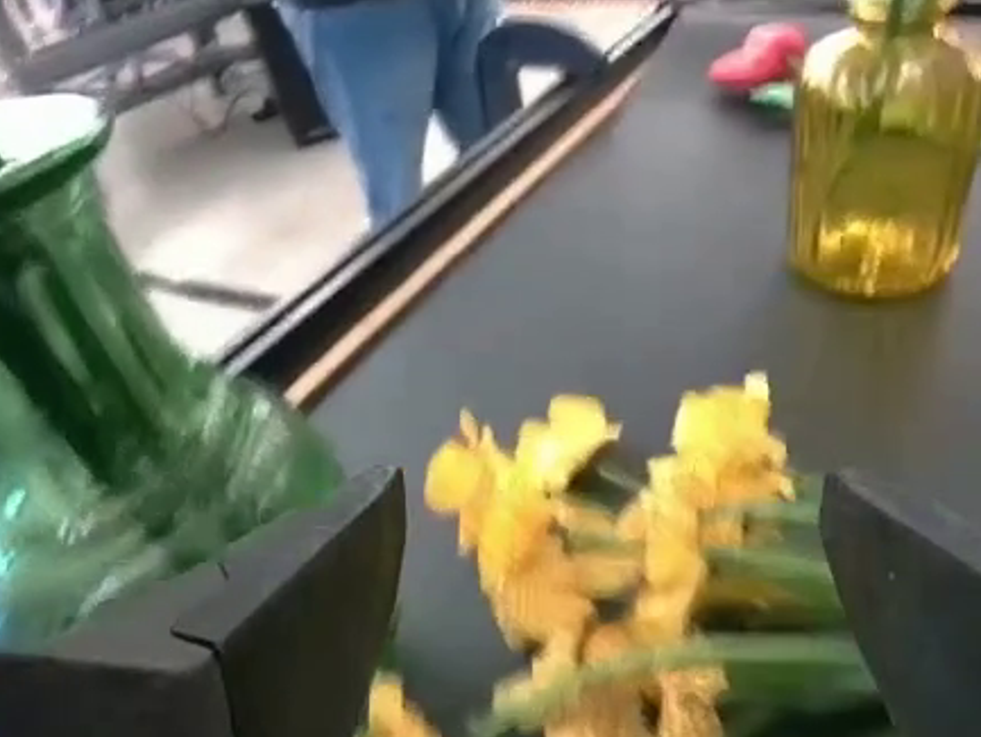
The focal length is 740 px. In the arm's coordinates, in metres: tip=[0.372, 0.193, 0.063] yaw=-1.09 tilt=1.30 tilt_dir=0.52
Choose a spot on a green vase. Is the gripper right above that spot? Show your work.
Green vase: pixel (121, 459)
Where the gripper would land: (651, 684)
Gap right in the image ≈ -0.074 m
Gap up in the image ≈ 0.005 m
Image right, in the arm's axes = (cos(yaw), sin(yaw)) = (cos(-1.09), sin(-1.09)) = (0.462, -0.887)
Image up, in the arm's axes = (-sin(yaw), cos(yaw)) = (0.887, 0.462)
Move = gap right × image right + gap up × image up = -0.074 × (0.462, -0.887) + 0.005 × (0.887, 0.462) = (-0.030, 0.068) m
New position = tip + move = (0.372, 0.193) + (-0.030, 0.068) = (0.342, 0.261) m
Length of the move = √((-0.030)² + 0.068²) = 0.074 m
Lined up (within 0.02 m)? 0.074 ≥ 0.02, so no
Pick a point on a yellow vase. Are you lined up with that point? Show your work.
Yellow vase: pixel (896, 89)
Where the gripper would land: (651, 684)
Gap right in the image ≈ 0.099 m
Gap up in the image ≈ 0.165 m
Image right, in the arm's axes = (cos(yaw), sin(yaw)) = (cos(-1.09), sin(-1.09)) = (0.462, -0.887)
Image up, in the arm's axes = (-sin(yaw), cos(yaw)) = (0.887, 0.462)
Move = gap right × image right + gap up × image up = 0.099 × (0.462, -0.887) + 0.165 × (0.887, 0.462) = (0.192, -0.012) m
New position = tip + move = (0.372, 0.193) + (0.192, -0.012) = (0.564, 0.181) m
Length of the move = √(0.192² + (-0.012)²) = 0.192 m
Lined up (within 0.02 m)? 0.192 ≥ 0.02, so no
